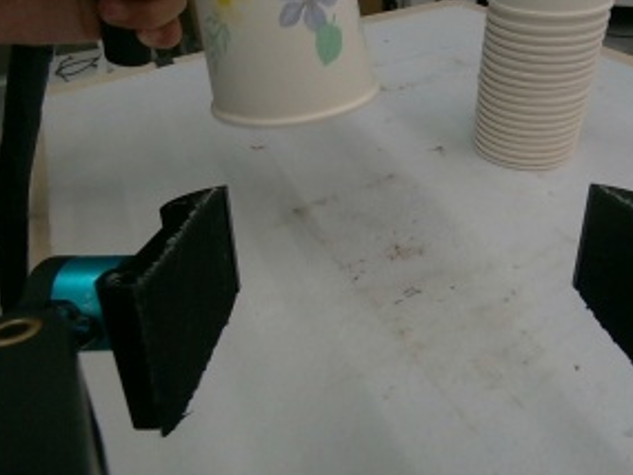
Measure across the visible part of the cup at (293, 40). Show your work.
Actual size ≈ 5.8 cm
Edge pixels: (207, 56), (360, 29)
Apparent size = √((360 − 207)² + (56 − 29)²) = 155 px
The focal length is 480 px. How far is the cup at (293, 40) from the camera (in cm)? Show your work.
Depth = focal length × actual size / apparent size = 480 × 5.8 / 155 = 18.0 cm
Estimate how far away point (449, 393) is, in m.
0.201
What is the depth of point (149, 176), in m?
0.345
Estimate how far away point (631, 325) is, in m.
0.092
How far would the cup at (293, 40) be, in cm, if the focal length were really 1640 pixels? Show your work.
Depth = focal length × actual size / apparent size = 1640 × 5.8 / 155 = 61.4 cm
